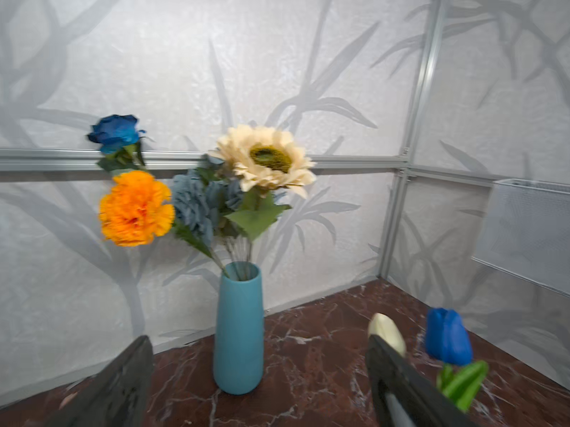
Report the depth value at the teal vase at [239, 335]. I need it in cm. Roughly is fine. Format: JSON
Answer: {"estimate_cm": 41}
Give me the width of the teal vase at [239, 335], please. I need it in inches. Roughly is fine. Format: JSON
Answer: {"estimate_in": 3}
